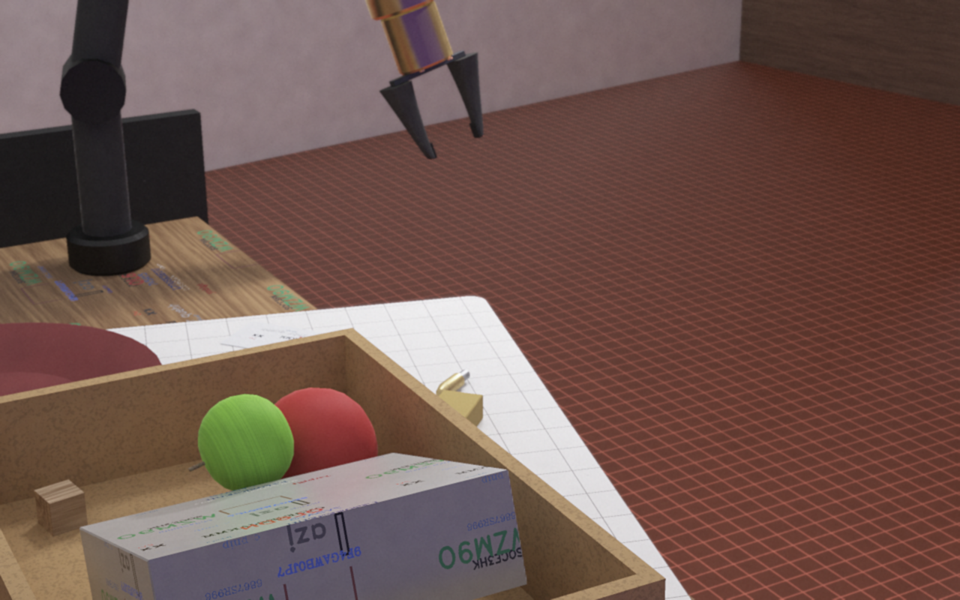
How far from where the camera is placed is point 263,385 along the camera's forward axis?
110.5cm

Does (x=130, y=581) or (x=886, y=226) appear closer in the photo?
(x=130, y=581)

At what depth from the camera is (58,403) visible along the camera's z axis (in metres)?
1.037

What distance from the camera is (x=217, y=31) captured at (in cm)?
400.4

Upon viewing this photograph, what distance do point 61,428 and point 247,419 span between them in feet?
0.582

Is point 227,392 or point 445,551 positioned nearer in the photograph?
point 445,551

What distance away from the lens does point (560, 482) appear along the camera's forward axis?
3.506ft

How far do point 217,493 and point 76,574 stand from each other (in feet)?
0.412

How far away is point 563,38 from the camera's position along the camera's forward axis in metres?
4.775

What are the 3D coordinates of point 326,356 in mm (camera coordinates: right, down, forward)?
(-110, 40, 1122)

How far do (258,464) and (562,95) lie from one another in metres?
3.988

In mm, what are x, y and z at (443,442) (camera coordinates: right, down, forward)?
(-23, 91, 1000)

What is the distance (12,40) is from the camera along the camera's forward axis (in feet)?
12.016

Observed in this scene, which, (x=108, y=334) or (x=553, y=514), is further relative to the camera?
(x=108, y=334)

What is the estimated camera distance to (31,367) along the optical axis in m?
1.249

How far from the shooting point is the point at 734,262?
3.384m

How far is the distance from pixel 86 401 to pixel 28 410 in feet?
0.126

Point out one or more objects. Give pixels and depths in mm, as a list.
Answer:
- box [321,538]: 788 mm
